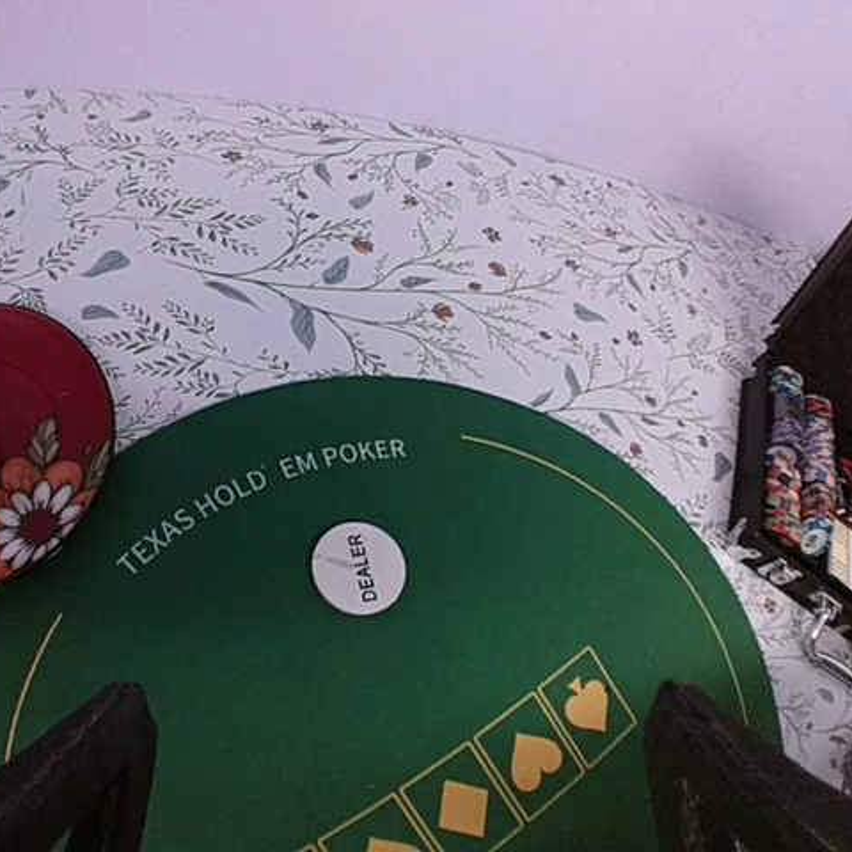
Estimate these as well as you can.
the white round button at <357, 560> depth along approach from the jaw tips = 171 millimetres
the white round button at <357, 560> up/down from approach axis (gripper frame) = down: 101 millimetres
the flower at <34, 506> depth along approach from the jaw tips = 141 millimetres
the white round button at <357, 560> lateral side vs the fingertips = left
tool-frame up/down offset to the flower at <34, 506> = down: 55 millimetres
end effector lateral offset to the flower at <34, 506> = left: 170 millimetres
